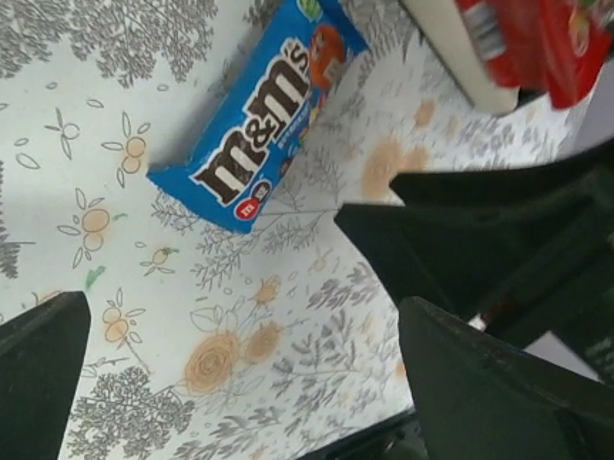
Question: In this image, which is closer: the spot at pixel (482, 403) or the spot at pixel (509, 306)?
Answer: the spot at pixel (482, 403)

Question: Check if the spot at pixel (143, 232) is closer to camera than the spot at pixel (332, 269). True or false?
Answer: true

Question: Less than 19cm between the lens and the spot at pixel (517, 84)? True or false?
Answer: false

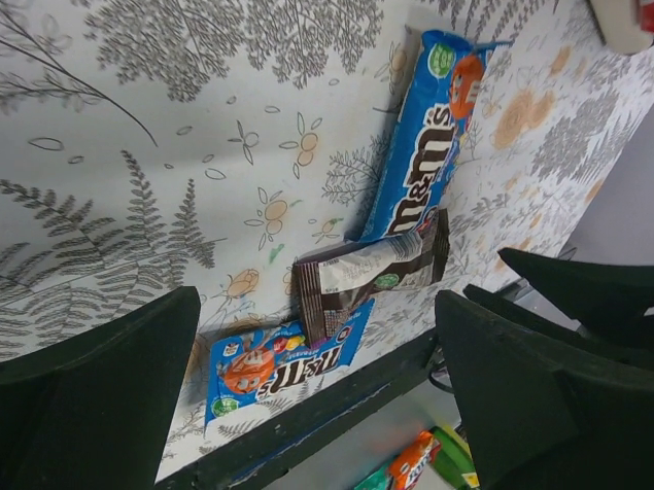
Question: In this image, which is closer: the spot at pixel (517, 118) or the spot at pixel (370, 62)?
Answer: the spot at pixel (370, 62)

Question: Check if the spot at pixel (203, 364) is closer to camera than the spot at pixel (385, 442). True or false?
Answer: true

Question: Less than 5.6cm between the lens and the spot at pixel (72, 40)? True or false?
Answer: false

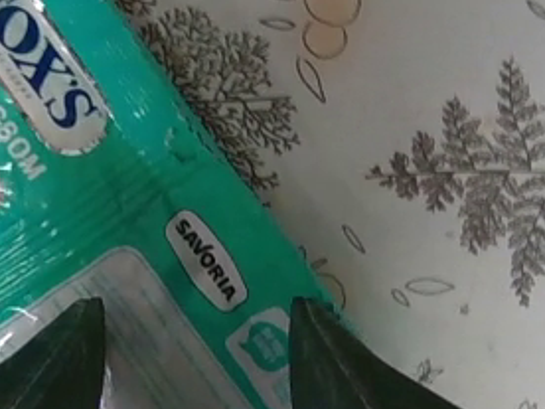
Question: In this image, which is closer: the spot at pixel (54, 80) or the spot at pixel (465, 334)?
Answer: the spot at pixel (54, 80)

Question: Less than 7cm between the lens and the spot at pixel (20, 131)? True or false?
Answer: false

